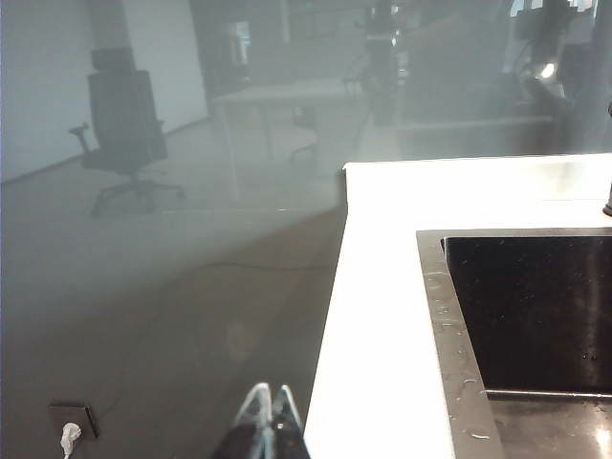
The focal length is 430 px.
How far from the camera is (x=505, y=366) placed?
1.758 ft

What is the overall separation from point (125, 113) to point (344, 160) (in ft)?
1.09

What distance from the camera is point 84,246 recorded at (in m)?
0.74

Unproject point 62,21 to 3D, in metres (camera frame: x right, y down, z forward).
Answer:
(-0.353, -0.294, 0.611)

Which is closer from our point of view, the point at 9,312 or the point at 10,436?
the point at 9,312

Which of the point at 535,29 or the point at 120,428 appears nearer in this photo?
the point at 535,29

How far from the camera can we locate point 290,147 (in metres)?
0.63

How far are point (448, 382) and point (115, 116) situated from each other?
1.953 ft

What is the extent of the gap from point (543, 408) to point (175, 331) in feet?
1.94

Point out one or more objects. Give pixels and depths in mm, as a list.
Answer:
- dark sink [535, 316]: 505 mm
- wall socket [63, 415]: 920 mm
- office chair [124, 124]: 653 mm

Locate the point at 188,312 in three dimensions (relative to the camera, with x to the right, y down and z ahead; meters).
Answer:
(-0.222, 0.145, 0.771)

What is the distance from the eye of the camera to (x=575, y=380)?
52.5cm

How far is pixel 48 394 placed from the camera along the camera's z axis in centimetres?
90.4

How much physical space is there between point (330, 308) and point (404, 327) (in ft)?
0.22

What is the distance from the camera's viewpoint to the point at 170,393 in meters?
0.85

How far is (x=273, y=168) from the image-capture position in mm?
648

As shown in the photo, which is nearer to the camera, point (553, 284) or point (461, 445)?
point (461, 445)

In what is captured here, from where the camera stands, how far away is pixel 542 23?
529 millimetres
